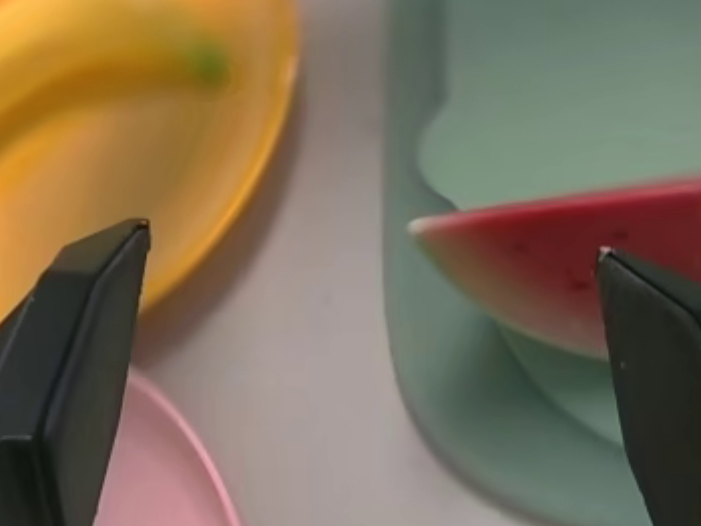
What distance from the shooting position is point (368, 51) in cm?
27.5

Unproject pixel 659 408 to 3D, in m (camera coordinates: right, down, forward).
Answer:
(0.040, 0.019, 0.106)

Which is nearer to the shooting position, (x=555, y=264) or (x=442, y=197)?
(x=555, y=264)

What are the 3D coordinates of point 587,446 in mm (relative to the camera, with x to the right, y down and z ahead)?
(59, 46, 203)

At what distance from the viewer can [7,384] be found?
83mm

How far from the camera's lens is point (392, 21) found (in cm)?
27.6

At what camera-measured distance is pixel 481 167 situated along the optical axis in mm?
246

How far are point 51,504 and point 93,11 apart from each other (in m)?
0.268

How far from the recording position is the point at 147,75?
30.3 cm

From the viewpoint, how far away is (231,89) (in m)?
0.283

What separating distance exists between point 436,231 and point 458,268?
0.012m

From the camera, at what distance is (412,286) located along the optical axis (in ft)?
0.782

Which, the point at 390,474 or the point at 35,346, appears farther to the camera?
the point at 390,474

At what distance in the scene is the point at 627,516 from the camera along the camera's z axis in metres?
0.196

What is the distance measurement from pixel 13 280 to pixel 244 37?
12.8 cm

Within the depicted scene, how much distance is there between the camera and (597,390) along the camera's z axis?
0.669 ft

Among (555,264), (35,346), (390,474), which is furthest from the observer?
(390,474)

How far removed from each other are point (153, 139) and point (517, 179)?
0.135 meters

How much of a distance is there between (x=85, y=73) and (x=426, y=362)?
18.5 centimetres

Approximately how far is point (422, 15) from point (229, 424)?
0.152 m

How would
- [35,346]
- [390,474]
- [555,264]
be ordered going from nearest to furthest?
[35,346], [555,264], [390,474]

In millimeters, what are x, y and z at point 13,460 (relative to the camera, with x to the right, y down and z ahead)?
(-33, 20, 78)

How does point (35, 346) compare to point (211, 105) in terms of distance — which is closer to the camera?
point (35, 346)
